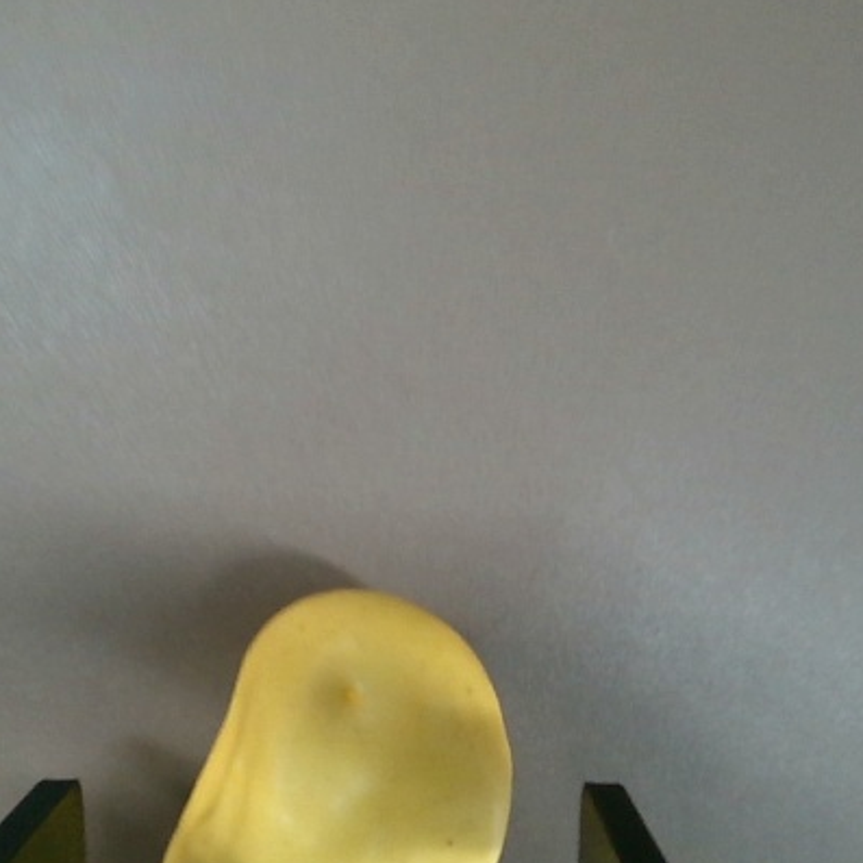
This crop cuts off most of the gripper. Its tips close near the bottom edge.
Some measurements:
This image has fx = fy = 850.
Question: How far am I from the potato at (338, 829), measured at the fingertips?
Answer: About 25 millimeters

